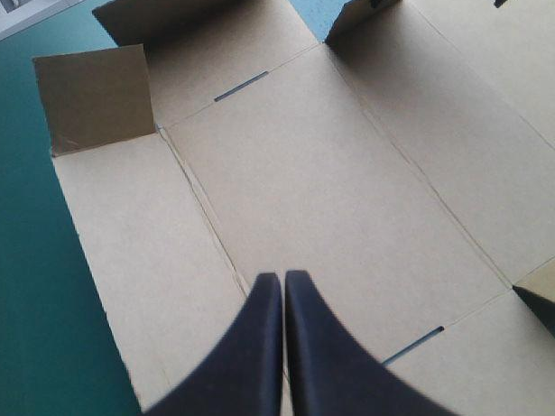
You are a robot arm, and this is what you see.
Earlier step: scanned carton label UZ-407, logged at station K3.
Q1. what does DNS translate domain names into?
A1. IP addresses

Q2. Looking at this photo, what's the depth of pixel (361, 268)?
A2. Around 364 millimeters.

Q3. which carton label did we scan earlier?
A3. The scanned carton label was UZ-407.

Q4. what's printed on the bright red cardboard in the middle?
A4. It's plain brown, with no visible print.

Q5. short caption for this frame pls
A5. Unfolded cardboard box below a gripper

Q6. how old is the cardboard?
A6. I can't tell its age from a photo.

